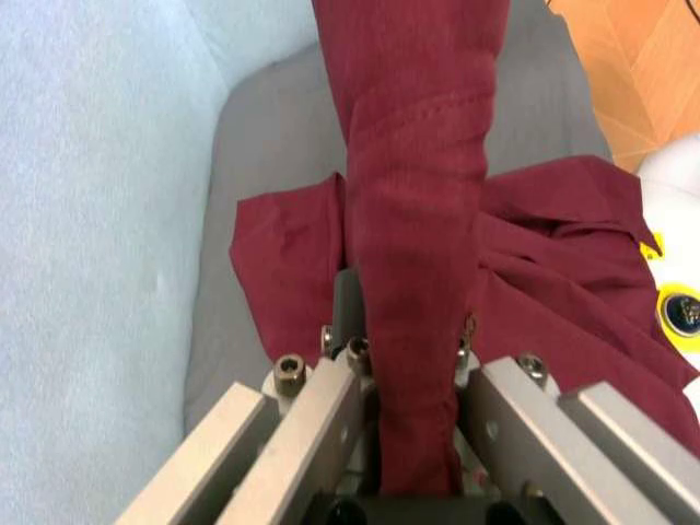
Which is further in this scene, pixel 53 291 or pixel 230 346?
pixel 230 346

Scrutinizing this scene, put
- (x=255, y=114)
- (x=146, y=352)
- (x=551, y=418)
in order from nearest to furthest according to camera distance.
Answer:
(x=551, y=418) → (x=146, y=352) → (x=255, y=114)

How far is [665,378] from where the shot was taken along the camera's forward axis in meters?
0.325

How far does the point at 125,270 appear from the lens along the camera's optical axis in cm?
42.6

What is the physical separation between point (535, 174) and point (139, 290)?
500 mm

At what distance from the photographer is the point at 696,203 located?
1.895 feet

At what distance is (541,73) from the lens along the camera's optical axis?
501mm

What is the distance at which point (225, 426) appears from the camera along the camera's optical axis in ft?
0.251

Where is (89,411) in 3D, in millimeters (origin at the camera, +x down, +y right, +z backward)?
(115, -269, -368)

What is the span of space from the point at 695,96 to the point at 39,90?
1300mm

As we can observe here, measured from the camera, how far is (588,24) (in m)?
1.016

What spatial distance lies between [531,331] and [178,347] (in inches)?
17.61

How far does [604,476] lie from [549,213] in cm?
39.0

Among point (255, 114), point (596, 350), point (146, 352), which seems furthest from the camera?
point (255, 114)

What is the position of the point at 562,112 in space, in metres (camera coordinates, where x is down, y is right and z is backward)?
(-0.154, 0.291, -0.472)

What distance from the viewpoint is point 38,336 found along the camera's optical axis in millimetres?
326

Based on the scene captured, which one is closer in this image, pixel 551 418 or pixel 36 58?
pixel 551 418

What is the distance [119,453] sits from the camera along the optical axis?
0.398 m

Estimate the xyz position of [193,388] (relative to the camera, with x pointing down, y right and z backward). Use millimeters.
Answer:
(131, -218, -501)

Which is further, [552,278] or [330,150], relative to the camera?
[330,150]

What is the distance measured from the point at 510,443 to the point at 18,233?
0.410m

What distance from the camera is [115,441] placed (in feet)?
1.296

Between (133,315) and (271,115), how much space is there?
326 mm
